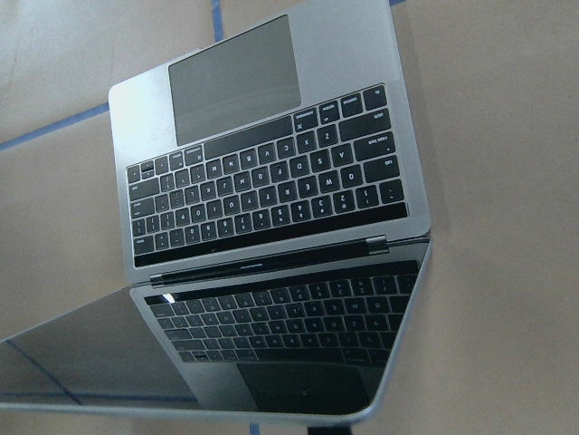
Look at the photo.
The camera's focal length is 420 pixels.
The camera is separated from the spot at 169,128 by 41.7 centimetres.
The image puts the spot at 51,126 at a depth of 51.2 centimetres.
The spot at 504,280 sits 28.6 centimetres from the camera.
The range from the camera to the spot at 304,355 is 18.1 centimetres.
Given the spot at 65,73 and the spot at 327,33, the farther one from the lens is the spot at 65,73.
